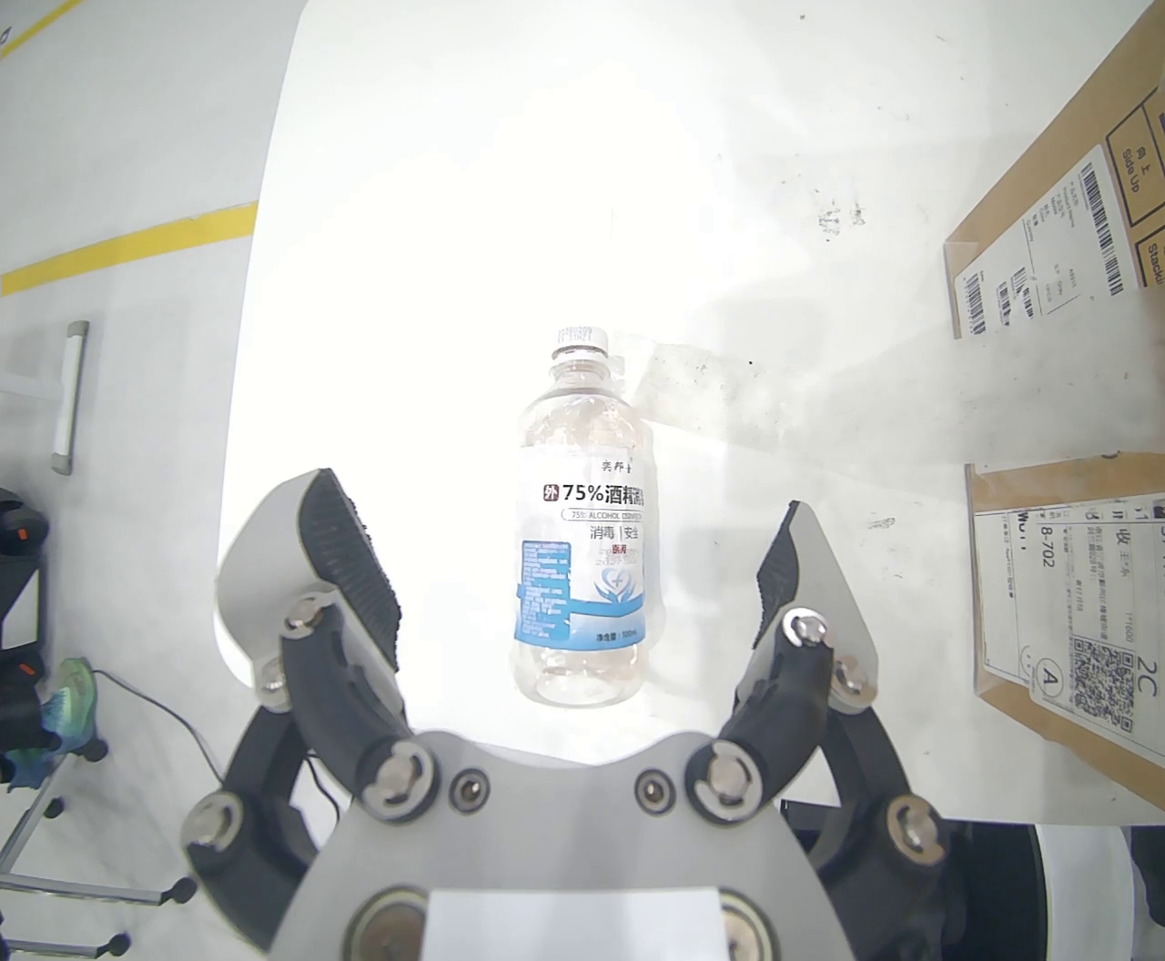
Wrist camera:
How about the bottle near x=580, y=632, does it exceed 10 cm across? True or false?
false
